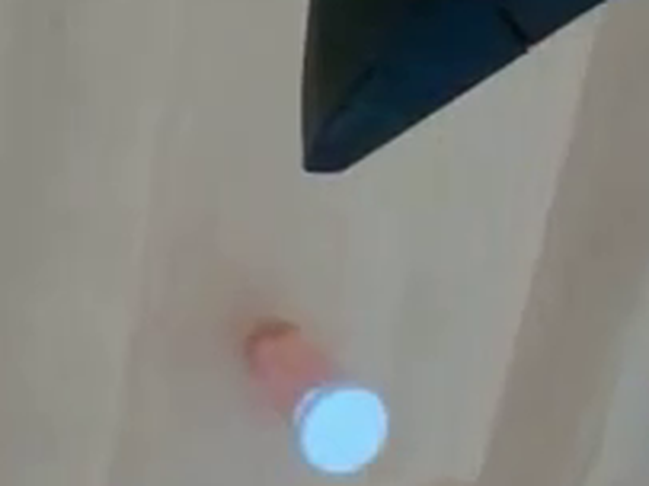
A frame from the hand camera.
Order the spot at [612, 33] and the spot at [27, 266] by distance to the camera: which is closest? The spot at [27, 266].
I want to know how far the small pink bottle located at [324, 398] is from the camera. 0.292 metres.
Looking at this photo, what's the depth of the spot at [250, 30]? 0.317 metres.
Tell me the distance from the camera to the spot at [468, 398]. 0.382 metres.
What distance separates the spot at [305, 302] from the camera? 0.349 metres.
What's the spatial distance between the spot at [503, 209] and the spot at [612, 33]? 0.067 metres.
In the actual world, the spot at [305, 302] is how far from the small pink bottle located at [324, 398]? 0.062 metres.
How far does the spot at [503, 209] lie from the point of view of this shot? 0.366 metres.
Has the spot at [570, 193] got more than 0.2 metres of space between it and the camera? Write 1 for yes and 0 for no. 1
